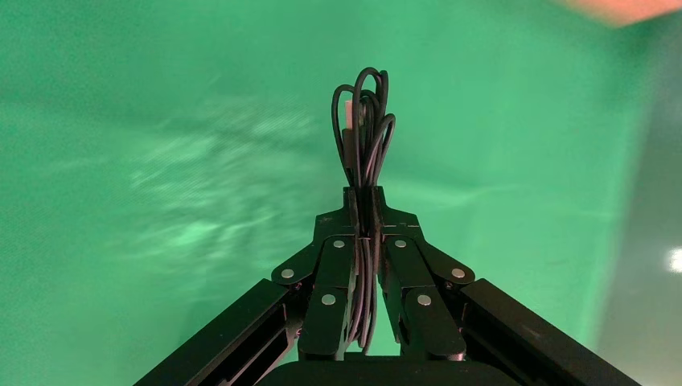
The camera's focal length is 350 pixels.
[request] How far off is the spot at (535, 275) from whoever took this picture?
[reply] 30.9 centimetres or so.
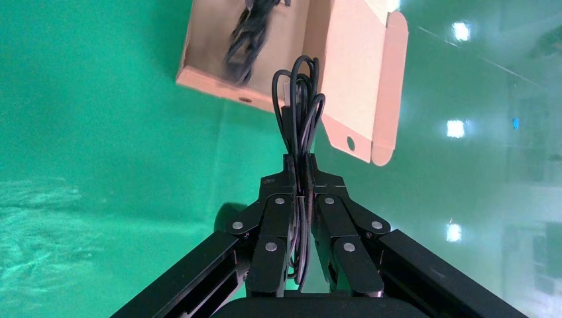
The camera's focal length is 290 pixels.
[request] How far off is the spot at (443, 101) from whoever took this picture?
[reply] 60.4 centimetres or so.
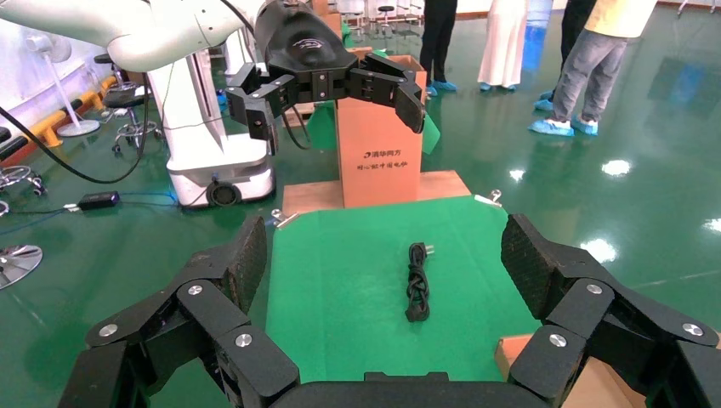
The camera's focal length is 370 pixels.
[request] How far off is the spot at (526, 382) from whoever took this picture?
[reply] 7.0 centimetres or so.
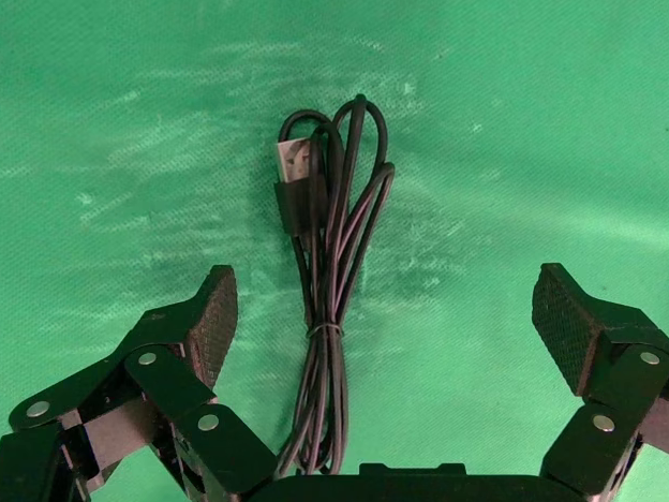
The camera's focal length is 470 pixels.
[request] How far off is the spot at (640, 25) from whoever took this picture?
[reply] 17.3 centimetres or so.
